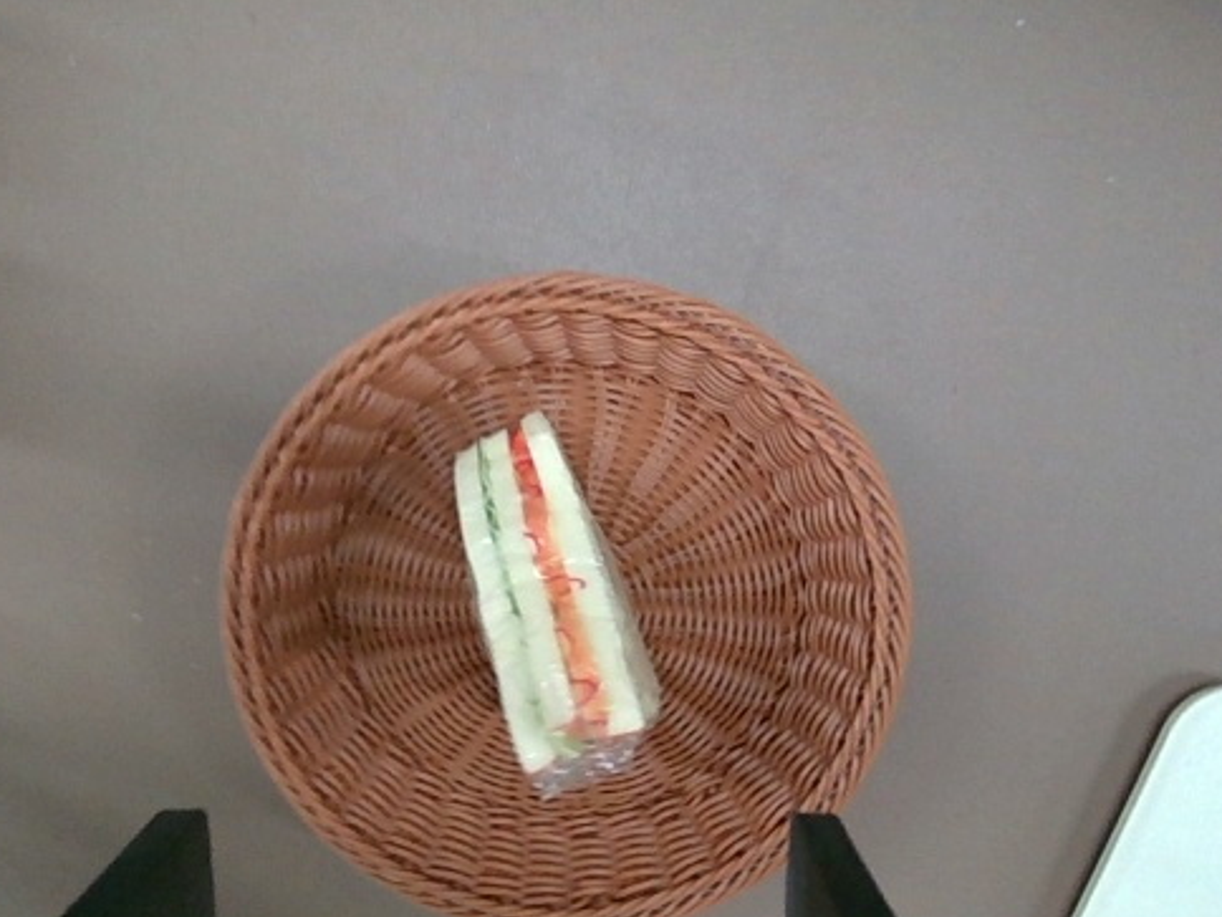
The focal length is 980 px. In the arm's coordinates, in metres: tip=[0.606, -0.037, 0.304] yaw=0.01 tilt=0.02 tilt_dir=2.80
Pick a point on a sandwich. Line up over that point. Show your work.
Sandwich: pixel (551, 605)
Spot straight below the gripper: (555, 560)
Gap right in the picture ≈ -0.001 m
Gap up in the picture ≈ -0.015 m
Picture right, in the arm's axes = (cos(yaw), sin(yaw)) = (cos(0.01), sin(0.01)) = (1.000, 0.010)
Picture up, in the arm's axes = (-sin(yaw), cos(yaw)) = (-0.010, 1.000)
Move = gap right × picture right + gap up × picture up = -0.001 × (1.000, 0.010) + (-0.015) × (-0.010, 1.000) = (-0.001, -0.015) m
New position = tip + move = (0.606, -0.037) + (-0.001, -0.015) = (0.605, -0.052) m
Length of the move = √((-0.001)² + (-0.015)²) = 0.015 m
Lined up already (within 0.02 m)? 0.015 < 0.02, so yes
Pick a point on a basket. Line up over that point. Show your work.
Basket: pixel (776, 650)
Spot straight below the gripper: (555, 560)
Gap right in the picture ≈ 0.100 m
Gap up in the picture ≈ -0.060 m
Picture right, in the arm's axes = (cos(yaw), sin(yaw)) = (cos(0.01), sin(0.01)) = (1.000, 0.010)
Picture up, in the arm's axes = (-sin(yaw), cos(yaw)) = (-0.010, 1.000)
Move = gap right × picture right + gap up × picture up = 0.100 × (1.000, 0.010) + (-0.060) × (-0.010, 1.000) = (0.101, -0.059) m
New position = tip + move = (0.606, -0.037) + (0.101, -0.059) = (0.707, -0.096) m
Length of the move = √(0.101² + (-0.059)²) = 0.117 m
Lined up already (within 0.02 m)? 0.117 ≥ 0.02, so no
